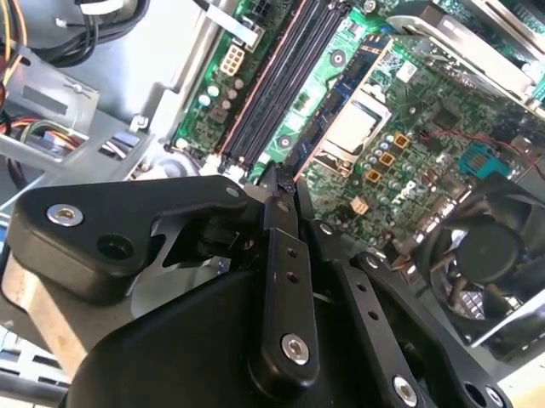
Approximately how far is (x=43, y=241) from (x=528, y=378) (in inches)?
9.88

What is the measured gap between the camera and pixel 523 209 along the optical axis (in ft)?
0.71

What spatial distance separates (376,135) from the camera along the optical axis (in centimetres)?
28.0

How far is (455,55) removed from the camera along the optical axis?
0.19 meters

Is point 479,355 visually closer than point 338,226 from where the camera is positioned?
Yes

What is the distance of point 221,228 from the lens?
0.11 meters

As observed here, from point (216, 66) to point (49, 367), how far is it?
218 millimetres

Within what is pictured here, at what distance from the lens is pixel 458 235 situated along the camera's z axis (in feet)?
0.82

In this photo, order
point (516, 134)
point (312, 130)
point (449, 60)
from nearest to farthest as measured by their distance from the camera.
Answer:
point (312, 130), point (449, 60), point (516, 134)

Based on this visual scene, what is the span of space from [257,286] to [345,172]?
0.740 ft

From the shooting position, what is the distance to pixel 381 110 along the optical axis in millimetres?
266

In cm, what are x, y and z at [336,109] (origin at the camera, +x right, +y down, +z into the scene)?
(3.0, -4.3, 15.5)

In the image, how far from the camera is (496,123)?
280mm

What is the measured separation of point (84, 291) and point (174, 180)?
0.144 feet

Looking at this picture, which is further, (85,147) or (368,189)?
(368,189)

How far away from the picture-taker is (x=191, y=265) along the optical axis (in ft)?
0.34

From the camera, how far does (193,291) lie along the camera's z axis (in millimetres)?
75

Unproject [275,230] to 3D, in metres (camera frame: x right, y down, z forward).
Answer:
(0.001, 0.008, 0.099)

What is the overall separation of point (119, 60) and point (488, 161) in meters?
0.31

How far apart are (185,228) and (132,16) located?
209 millimetres

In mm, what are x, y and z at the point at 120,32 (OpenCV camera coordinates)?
(-110, -125, 243)

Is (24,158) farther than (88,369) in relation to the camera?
Yes

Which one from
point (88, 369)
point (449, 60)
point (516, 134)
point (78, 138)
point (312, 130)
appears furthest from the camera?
point (516, 134)
